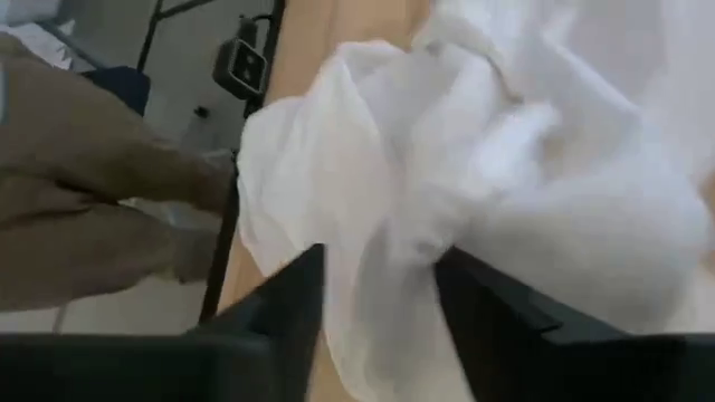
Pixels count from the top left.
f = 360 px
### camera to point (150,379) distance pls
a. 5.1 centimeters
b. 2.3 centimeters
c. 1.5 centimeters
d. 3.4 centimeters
d

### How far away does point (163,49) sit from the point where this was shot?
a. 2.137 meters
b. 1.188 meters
a

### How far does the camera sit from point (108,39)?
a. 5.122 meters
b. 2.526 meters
b

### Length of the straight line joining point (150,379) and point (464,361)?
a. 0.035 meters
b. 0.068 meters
b

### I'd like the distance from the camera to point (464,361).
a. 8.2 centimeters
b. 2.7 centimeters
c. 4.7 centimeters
a

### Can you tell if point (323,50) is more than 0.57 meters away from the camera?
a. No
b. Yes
a

